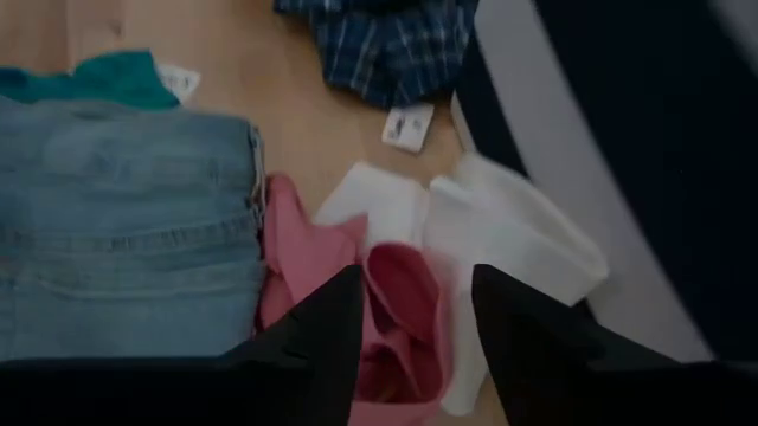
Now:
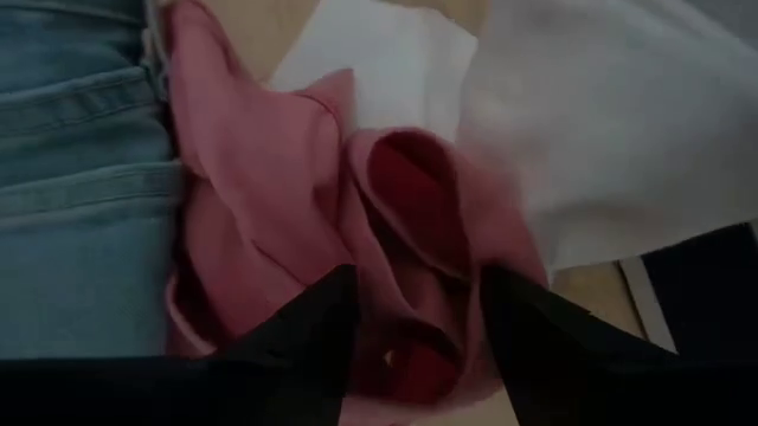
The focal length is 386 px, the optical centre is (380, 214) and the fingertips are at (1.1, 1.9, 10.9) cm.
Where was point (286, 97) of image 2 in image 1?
[334, 230]
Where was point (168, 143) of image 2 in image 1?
[259, 251]
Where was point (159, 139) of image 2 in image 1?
[255, 248]
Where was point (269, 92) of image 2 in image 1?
[319, 226]
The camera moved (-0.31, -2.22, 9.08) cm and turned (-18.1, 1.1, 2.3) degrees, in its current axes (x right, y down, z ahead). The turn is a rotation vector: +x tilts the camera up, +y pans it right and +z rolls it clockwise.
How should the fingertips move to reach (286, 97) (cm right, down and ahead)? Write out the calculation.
Same point in image 1: (334, 230)
Lens distortion: small
With the camera's turn undone = (334, 230) rotated by (18.1, -1.1, -2.3) degrees = (323, 107)
Parallax in x = 323 − 286 = 37 px
Pixels from centre = 323 − 380 = -57 px
Depth = (focal length × move right − pixels from centre × move ahead) ÷ parallax = (386 × (-0.31) − (-57) × 9.08) ÷ 37 = (-119.66 − (-517.56)) ÷ 37 = 397.9 ÷ 37 = 10.8 cm
Right of the camera = (x − centre x) × depth ÷ focal length = (286 − 380) × 10.8 ÷ 386 = -2.6 cm
Down from the camera = (y − centre y) × depth ÷ focal length = (97 − 214) × 10.8 ÷ 386 = -3.3 cm
Offset = (right, down, depth) − fingertips = (-2.6, -3.3, 10.8) − (1.1, 1.9, 10.9) = (-3.7, -5.2, -0.1) cm
Between the fingers? no
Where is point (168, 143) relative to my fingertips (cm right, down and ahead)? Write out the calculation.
Same point in image 1: (259, 251)
Lens distortion: small
With the camera's turn undone = (259, 251) rotated by (18.1, -1.1, -2.3) degrees = (248, 133)
Parallax in x = 248 − 168 = 80 px
Pixels from centre = 248 − 380 = -132 px
Depth = (focal length × move right − pixels from centre × move ahead) ÷ parallax = (386 × (-0.31) − (-132) × 9.08) ÷ 80 = (-119.66 − (-1198.56)) ÷ 80 = 1078.9 ÷ 80 = 13.5 cm
Right of the camera = (x − centre x) × depth ÷ focal length = (168 − 380) × 13.5 ÷ 386 = -7.4 cm
Down from the camera = (y − centre y) × depth ÷ focal length = (143 − 214) × 13.5 ÷ 386 = -2.5 cm
Offset = (right, down, depth) − fingertips = (-7.4, -2.5, 13.5) − (1.1, 1.9, 10.9) = (-8.5, -4.4, 2.6) cm
Between the fingers? no
